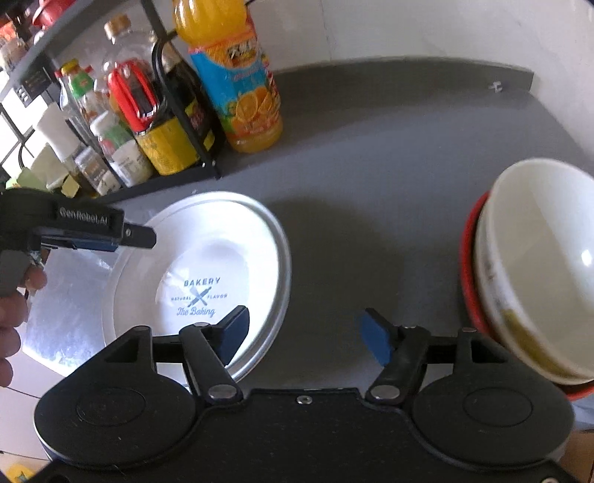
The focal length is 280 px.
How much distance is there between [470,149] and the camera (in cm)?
30.5

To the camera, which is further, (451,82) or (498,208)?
(451,82)

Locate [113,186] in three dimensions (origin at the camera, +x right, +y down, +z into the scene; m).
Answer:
(-0.337, -0.106, 0.391)

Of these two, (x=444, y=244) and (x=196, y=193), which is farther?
(x=196, y=193)

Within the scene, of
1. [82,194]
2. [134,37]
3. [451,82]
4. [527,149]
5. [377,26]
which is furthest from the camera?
[82,194]

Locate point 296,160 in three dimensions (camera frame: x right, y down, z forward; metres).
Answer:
(-0.012, -0.112, 0.347)

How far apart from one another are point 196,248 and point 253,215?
0.091 m

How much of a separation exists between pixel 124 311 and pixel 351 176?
0.296 m

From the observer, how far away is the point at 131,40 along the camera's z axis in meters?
0.210

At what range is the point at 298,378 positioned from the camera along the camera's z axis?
213 mm

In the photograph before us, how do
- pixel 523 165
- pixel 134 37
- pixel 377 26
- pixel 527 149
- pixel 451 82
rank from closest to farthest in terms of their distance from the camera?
1. pixel 523 165
2. pixel 134 37
3. pixel 527 149
4. pixel 377 26
5. pixel 451 82

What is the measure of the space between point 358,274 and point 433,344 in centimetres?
17.1

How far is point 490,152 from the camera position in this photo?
0.297 meters

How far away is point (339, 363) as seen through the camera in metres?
0.213

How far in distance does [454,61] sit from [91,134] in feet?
2.109

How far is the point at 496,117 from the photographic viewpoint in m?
0.332

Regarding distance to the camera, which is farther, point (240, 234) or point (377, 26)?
point (377, 26)

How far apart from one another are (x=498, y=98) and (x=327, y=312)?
48.3 centimetres

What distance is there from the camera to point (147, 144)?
0.991 ft

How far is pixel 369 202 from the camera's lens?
0.290 meters

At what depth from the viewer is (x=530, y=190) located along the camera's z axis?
155 mm

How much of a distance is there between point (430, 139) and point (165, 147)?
35.1 cm

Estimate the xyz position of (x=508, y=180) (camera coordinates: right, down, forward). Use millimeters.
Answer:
(138, -45, 146)
